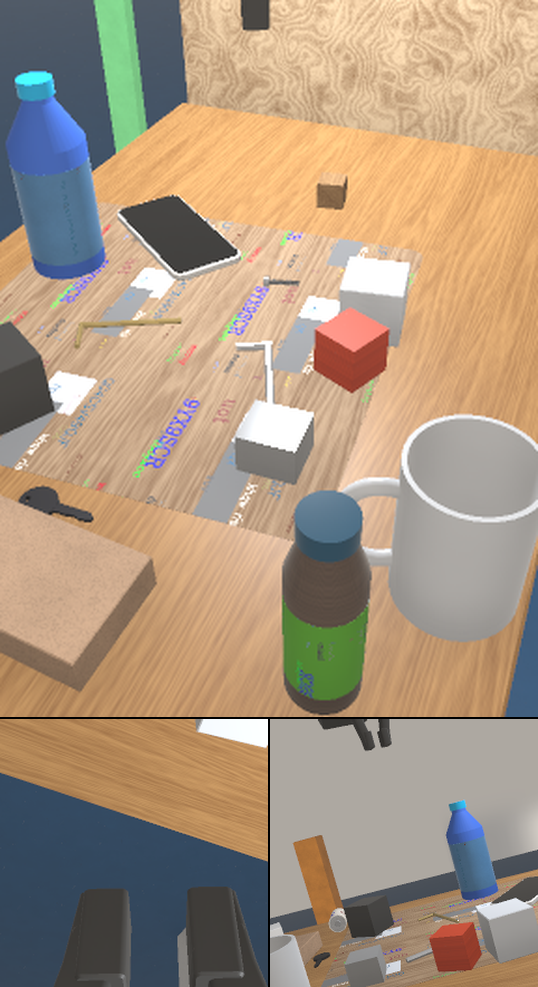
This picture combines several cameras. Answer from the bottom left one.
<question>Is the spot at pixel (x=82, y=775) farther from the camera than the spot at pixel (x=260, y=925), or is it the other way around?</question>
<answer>The spot at pixel (x=260, y=925).</answer>
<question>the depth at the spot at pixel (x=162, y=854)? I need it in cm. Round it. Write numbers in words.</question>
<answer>One hundred fifty-four centimetres.</answer>
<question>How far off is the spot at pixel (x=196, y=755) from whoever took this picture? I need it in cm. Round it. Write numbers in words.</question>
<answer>Forty-one centimetres.</answer>
